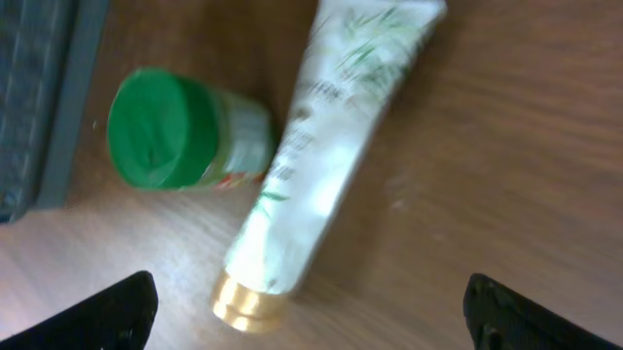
### lateral/vertical alignment correction for the green lid at x=163, y=126
Report lengths in centimetres.
7.7 to the left, 2.5 up

### How far ahead of your fingertips is the green-lidded jar at x=191, y=137, counting only the way the gripper faces? Report lengths in centimetres. Number only.
8.2

### For the next grasp on the green-lidded jar at x=191, y=137, shift left or shift right?
left

### Operator here: in the gripper camera, should I jog up or down to aim at the green-lidded jar at x=191, y=137?
up

